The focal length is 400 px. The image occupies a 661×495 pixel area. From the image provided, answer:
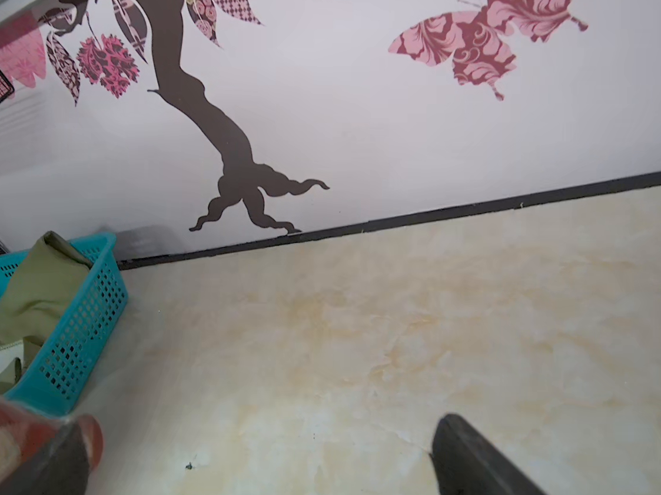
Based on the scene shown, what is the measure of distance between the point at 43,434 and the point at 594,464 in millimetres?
386

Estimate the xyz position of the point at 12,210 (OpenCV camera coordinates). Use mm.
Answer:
(-614, -64, 669)

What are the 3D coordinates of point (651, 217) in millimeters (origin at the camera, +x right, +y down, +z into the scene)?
(317, -32, 465)

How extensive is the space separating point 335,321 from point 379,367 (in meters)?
0.076

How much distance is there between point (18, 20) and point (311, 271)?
497 millimetres

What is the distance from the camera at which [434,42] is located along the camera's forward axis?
0.456 m

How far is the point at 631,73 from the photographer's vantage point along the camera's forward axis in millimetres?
470

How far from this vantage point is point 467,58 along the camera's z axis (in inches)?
18.41

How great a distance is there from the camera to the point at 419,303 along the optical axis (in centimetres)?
46.8

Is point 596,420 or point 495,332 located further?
point 495,332

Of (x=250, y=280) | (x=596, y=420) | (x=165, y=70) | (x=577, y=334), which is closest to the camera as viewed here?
(x=596, y=420)

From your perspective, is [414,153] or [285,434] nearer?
[285,434]

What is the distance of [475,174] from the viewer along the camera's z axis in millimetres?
555

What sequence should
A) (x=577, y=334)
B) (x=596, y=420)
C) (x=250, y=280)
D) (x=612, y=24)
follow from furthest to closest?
(x=250, y=280), (x=612, y=24), (x=577, y=334), (x=596, y=420)

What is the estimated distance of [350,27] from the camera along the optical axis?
44.4 centimetres

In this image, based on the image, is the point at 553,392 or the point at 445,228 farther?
the point at 445,228

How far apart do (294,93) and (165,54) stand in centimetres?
17.4

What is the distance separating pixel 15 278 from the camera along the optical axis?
609mm

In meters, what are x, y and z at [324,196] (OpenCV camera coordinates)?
(-0.014, -0.074, 0.596)

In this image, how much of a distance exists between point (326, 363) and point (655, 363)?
0.892 feet

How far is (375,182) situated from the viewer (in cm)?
57.6

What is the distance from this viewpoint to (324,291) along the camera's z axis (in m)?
0.515

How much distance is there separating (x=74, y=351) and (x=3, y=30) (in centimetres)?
41.5
